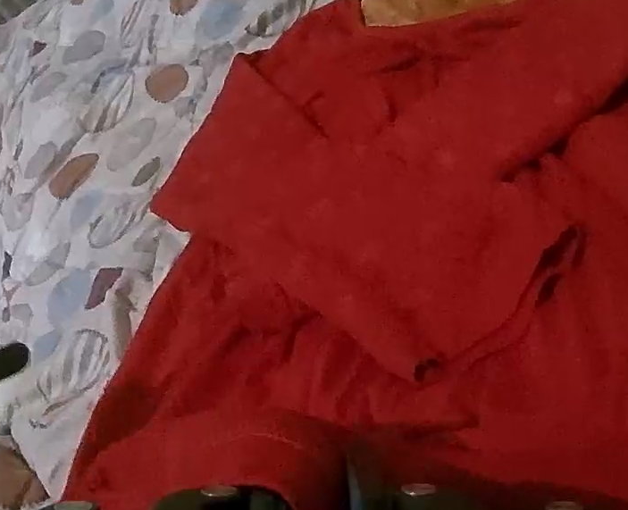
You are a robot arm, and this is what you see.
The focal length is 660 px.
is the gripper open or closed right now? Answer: hard to tell from this view
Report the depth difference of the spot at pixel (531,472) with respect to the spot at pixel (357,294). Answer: Roughly -9.3 cm.
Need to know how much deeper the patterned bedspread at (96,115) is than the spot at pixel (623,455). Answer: Roughly 55.0 cm.
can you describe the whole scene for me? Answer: a red garment with sleeves is spread out over a white fabric printed with rounded shapes in blue, brown and grey. dark parts with round metallic bits show along the bottom edge, and there's a small dark object at the left edge. the lighting is fairly dim.
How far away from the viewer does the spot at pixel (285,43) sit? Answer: Roughly 54.4 cm.
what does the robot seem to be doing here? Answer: it looks like it's handling or folding a piece of clothing laid out on a bed.
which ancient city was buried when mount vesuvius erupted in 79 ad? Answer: pompeii was buried by that eruption, along with nearby towns like herculaneum.
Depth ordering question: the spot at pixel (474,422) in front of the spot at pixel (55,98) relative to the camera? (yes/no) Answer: Yes.
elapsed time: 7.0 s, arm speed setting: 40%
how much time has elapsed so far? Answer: 7.0 seconds have elapsed.
